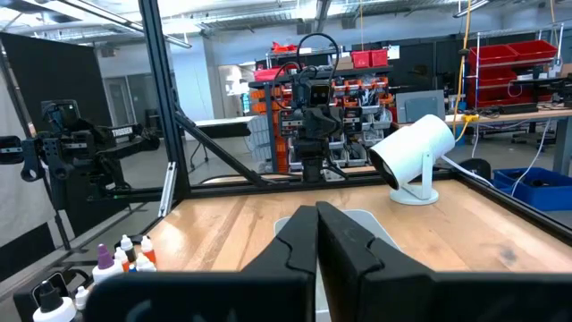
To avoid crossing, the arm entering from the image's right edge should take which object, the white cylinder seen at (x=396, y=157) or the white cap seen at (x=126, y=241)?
the white cylinder
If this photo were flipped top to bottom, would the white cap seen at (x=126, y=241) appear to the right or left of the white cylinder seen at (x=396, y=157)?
left
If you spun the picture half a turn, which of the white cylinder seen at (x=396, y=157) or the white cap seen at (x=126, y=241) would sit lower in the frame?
the white cylinder
